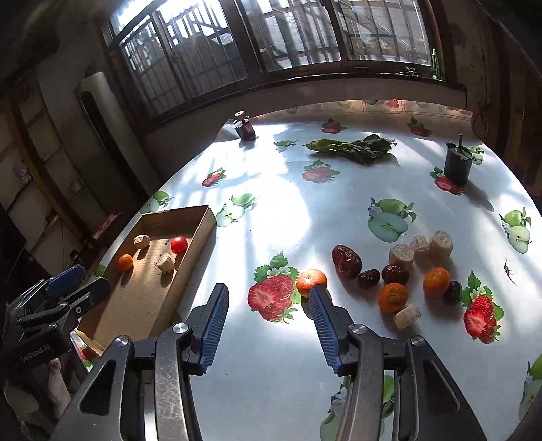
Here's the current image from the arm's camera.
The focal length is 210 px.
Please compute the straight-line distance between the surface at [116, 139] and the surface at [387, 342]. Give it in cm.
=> Best guess: 210.5 centimetres.
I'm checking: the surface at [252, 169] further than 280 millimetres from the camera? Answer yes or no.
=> yes
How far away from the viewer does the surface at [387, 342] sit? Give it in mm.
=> Looks like 70 millimetres.
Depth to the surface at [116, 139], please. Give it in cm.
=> Roughly 135.2 centimetres from the viewpoint.
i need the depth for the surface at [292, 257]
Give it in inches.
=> About 10.6 inches.
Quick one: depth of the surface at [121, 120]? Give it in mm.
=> It's 1357 millimetres away.
